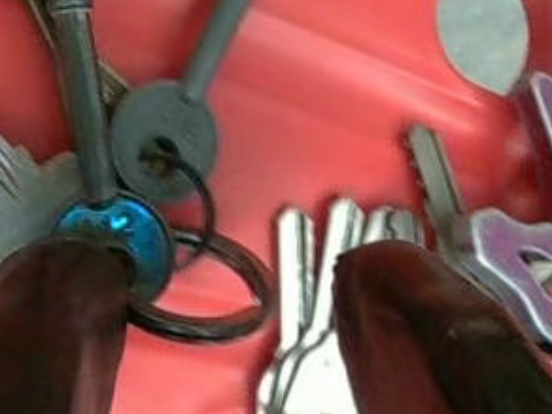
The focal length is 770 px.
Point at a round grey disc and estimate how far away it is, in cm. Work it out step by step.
Position in the image: (154, 116)
Opposite edges: (155, 82), (172, 200)
Apparent size = sqrt((172 - 155)**2 + (200 - 82)**2) = 119 px
True size ~ 1.8 cm
Depth = focal length * true size / apparent size = 770 * 1.8 / 119 = 11.6 cm
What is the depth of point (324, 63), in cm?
12.7
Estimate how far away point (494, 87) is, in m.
0.142
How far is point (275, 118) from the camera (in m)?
0.125
